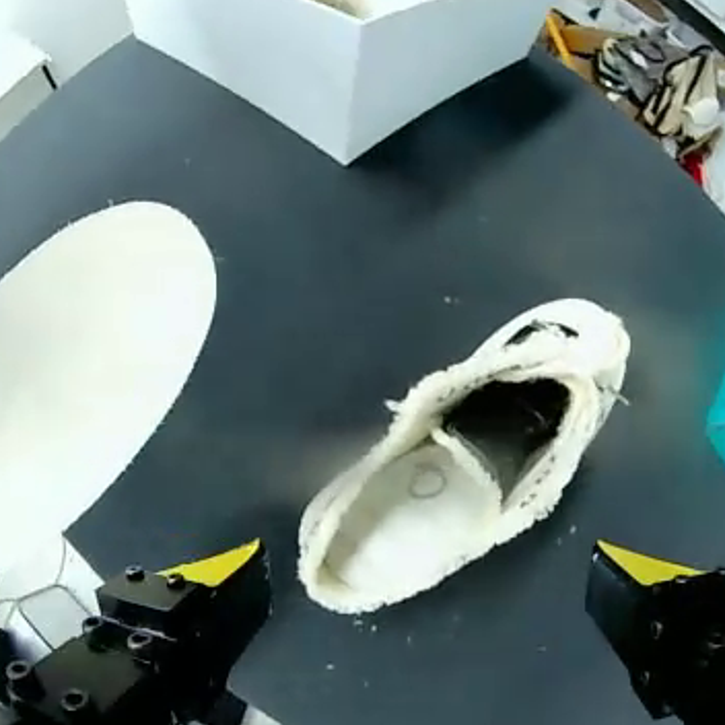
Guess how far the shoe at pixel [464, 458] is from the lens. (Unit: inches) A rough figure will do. About 8 in
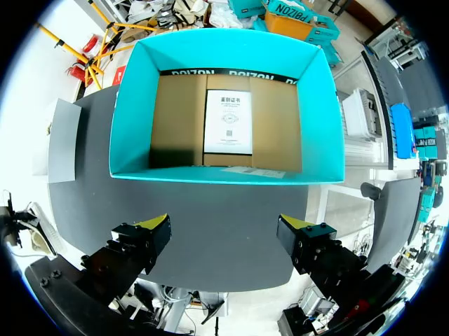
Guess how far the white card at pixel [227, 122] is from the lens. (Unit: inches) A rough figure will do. About 14 in
